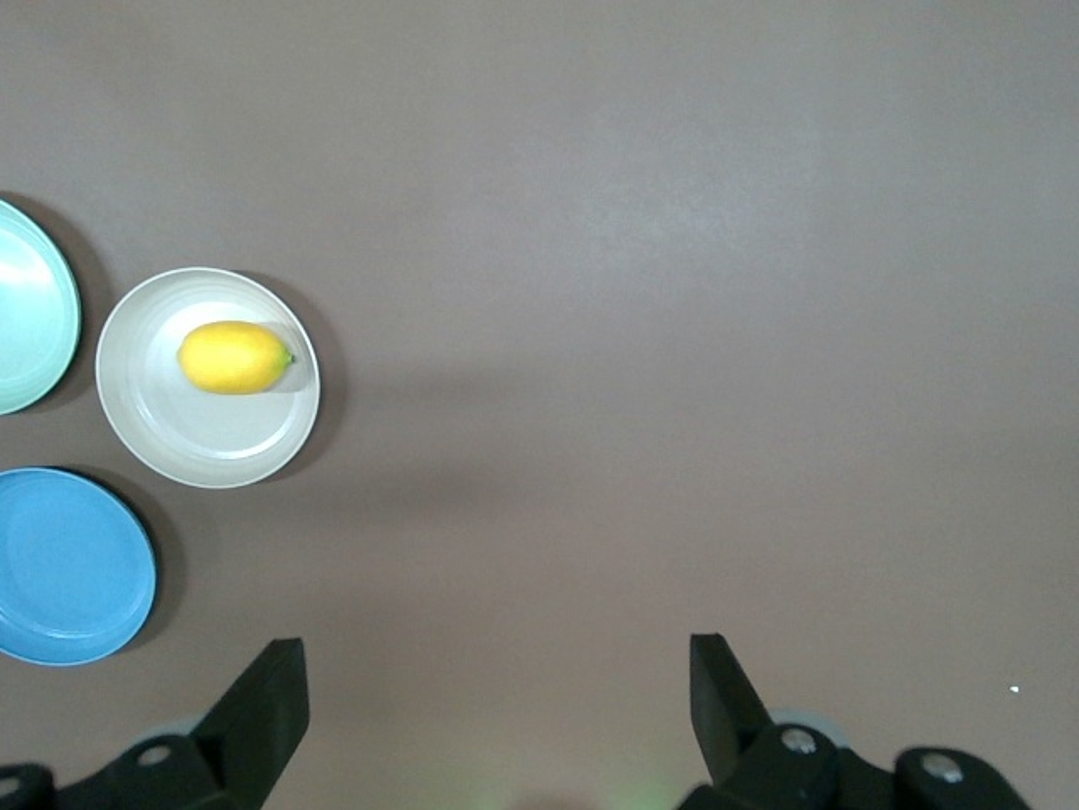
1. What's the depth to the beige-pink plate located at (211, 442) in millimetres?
609
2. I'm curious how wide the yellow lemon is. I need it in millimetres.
60
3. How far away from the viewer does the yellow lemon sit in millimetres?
530
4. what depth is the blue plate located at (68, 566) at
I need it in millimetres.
629
